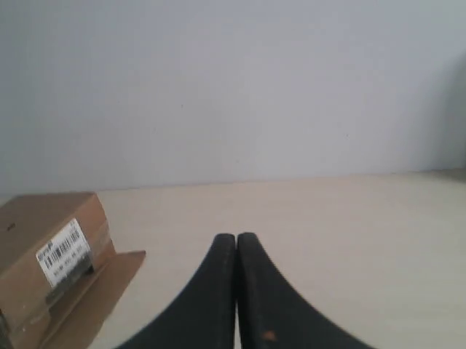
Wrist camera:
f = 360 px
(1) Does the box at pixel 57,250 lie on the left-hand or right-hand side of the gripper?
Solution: left
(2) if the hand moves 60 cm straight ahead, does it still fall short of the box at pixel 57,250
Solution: no
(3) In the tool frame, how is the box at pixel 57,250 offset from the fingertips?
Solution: left by 20.0 cm; down by 17.1 cm; forward by 25.8 cm
